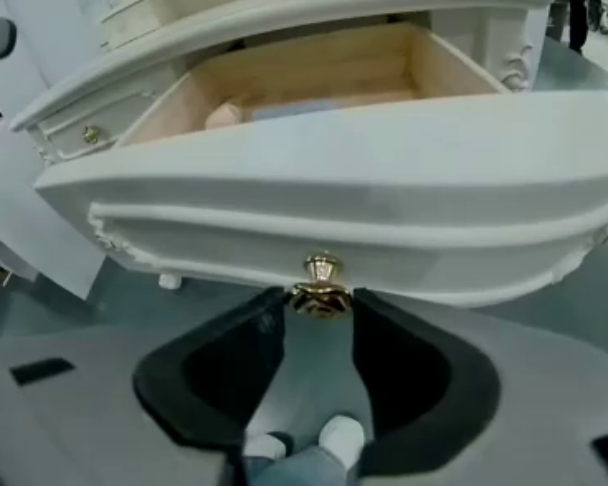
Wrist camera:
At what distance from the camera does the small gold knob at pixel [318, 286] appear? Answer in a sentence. Seen from the camera, the small gold knob at pixel [318, 286] lies at a depth of 11.0 centimetres.
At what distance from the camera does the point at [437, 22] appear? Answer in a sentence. Seen from the camera, the point at [437, 22] lies at a depth of 17.7 centimetres.
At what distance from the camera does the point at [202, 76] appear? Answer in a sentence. Seen from the camera, the point at [202, 76] lies at a depth of 28.1 centimetres.
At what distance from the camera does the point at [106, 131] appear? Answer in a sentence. Seen from the camera, the point at [106, 131] lies at a depth of 33.8 centimetres.
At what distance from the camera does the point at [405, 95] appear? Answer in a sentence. Seen from the camera, the point at [405, 95] lies at a depth of 26.0 centimetres.
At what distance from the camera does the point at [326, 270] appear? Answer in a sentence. Seen from the camera, the point at [326, 270] lies at a depth of 11.4 centimetres.
